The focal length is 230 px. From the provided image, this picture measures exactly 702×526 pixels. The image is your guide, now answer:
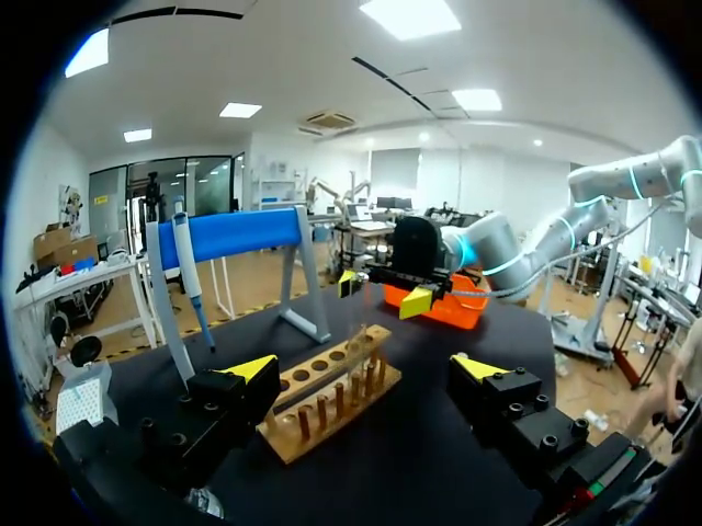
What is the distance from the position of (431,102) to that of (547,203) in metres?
3.199

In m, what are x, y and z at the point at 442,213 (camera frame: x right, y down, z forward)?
(1.559, -1.210, 4.287)

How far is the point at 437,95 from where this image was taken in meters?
2.358

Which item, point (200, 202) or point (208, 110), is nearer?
point (208, 110)

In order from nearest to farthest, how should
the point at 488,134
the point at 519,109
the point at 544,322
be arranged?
the point at 544,322 < the point at 519,109 < the point at 488,134

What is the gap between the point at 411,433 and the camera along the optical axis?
26.3cm

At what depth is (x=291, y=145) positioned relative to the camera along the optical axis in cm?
448.6

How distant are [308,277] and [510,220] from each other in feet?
16.753

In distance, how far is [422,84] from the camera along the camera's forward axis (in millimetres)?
2116

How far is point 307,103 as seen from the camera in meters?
2.805

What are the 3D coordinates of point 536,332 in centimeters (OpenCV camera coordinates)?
(48.0, 16.0, 50.0)

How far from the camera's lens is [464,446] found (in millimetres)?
230

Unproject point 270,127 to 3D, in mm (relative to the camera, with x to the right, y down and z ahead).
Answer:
(-1866, -2966, 3743)

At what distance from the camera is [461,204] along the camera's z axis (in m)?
4.841

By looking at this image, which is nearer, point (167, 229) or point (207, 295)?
point (167, 229)

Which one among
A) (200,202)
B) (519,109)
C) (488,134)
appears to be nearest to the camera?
(519,109)

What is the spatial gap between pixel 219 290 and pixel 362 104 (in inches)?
133.57

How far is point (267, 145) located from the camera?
4098 mm

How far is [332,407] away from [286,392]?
97 millimetres

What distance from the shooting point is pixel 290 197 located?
4.766 meters

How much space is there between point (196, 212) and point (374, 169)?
4.831 m

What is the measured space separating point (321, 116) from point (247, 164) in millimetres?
1910

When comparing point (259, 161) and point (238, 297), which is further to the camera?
point (259, 161)
